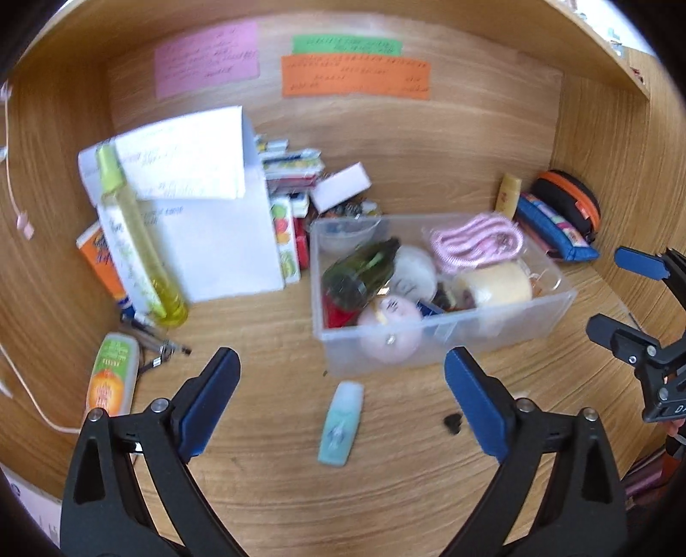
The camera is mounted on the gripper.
**A horizontal scan of the image sees the tall yellow bottle at <167, 308> before the green bottle at <356, 277>. At which edge, right or left, does the scan finish?
A: right
B: left**
A

**If a scanner bar swept this photo starting at its right side, which would it pass over later, the green bottle at <356, 277> or the tall yellow bottle at <167, 308>?
A: the green bottle
B: the tall yellow bottle**
B

